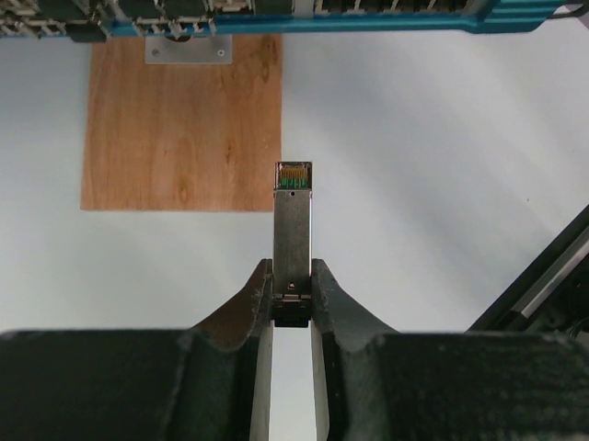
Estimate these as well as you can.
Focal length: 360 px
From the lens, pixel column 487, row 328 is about 41.0 cm away.
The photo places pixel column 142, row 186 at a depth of 39.1 cm.
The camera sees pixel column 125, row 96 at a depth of 39.9 cm.
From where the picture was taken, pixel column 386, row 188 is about 41.4 cm away.
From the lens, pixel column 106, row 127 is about 39.6 cm away.
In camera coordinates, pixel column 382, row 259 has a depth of 40.8 cm.
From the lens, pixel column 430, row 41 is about 43.1 cm away.
